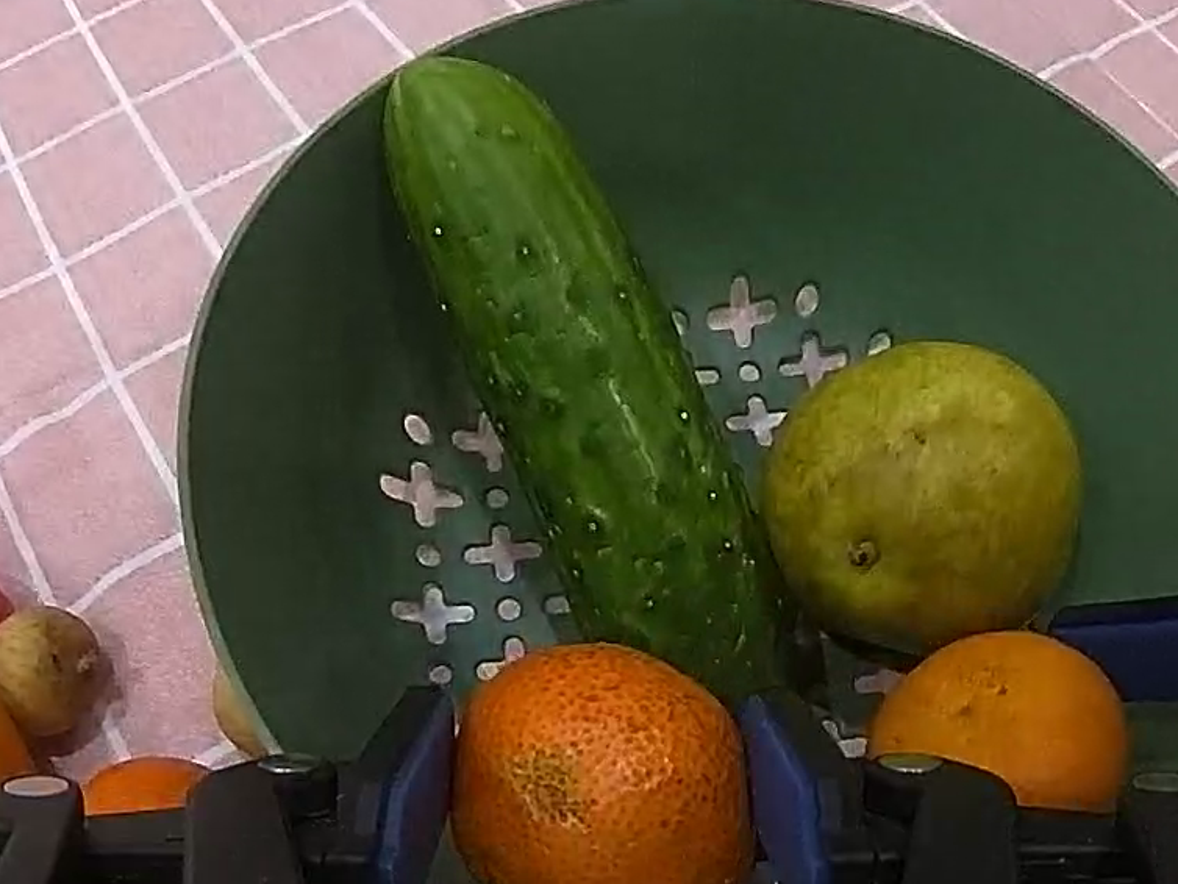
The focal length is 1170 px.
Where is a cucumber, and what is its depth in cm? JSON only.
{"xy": [575, 358], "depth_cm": 20.2}
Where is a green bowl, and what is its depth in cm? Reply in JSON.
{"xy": [827, 181], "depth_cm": 26.3}
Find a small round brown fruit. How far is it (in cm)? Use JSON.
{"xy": [46, 667], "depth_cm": 21.4}
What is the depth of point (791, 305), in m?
0.286
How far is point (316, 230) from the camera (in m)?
0.209
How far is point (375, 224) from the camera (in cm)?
22.2
